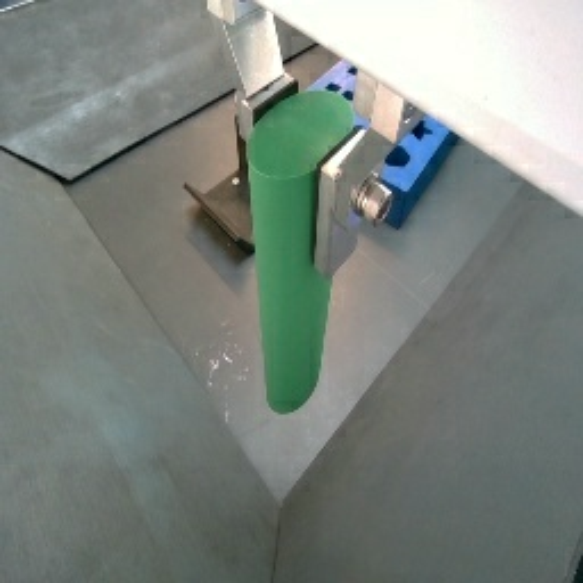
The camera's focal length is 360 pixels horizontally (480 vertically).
Work out how far pixel [565, 356] is from the camera's viewpoint.
(1) 452 mm
(2) 243 mm

2

Work out how far pixel [137, 260] is from the camera's viewpoint.
(1) 2237 mm
(2) 1035 mm
(3) 479 mm
(4) 222 mm

3

Work out how far pixel [288, 417] is from the camera's viewpoint.
(1) 244 mm
(2) 549 mm
(3) 162 mm
(4) 366 mm

4

Work out how far pixel [58, 392] is from the camera's viewpoint.
(1) 265 mm
(2) 394 mm
(3) 178 mm

1

Work out how far pixel [267, 199] is from the camera's viewpoint.
(1) 394 mm
(2) 66 mm
(3) 120 mm
(4) 218 mm

3

Work out how far pixel [94, 559] is from the camera's viewpoint.
(1) 200 mm
(2) 119 mm

1

Tell me how far into the scene pixel [386, 306] sits, measured from the camera.
(1) 45 mm
(2) 96 mm
(3) 435 mm
(4) 205 mm

3

